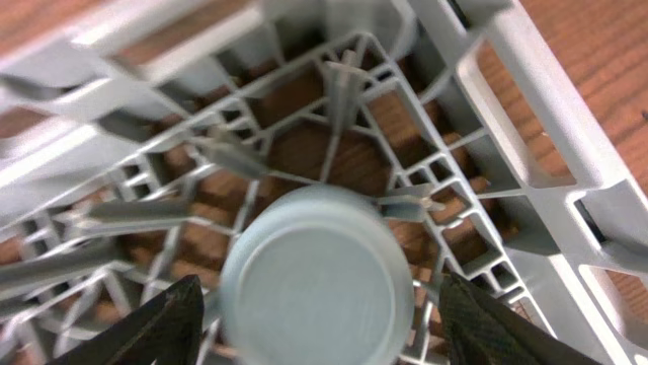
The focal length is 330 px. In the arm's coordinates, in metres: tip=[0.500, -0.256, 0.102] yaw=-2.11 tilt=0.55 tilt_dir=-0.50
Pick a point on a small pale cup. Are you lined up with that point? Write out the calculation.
Small pale cup: pixel (316, 274)
Spot straight below the gripper: (320, 301)
Gap right in the picture ≈ -0.002 m
Gap up in the picture ≈ 0.008 m
Picture right, in the arm's axes = (cos(yaw), sin(yaw)) = (cos(-2.11), sin(-2.11)) = (-0.513, -0.858)
Picture up, in the arm's axes = (-sin(yaw), cos(yaw)) = (0.858, -0.513)
Move = gap right * picture right + gap up * picture up = -0.002 * (-0.513, -0.858) + 0.008 * (0.858, -0.513) = (0.008, -0.002) m
Goal = tip + move = (0.500, -0.256) + (0.008, -0.002) = (0.508, -0.258) m
Distance to move = sqrt(0.008^2 + (-0.002)^2) = 0.008 m
Lined up (within 0.02 m)? 0.008 < 0.02, so yes
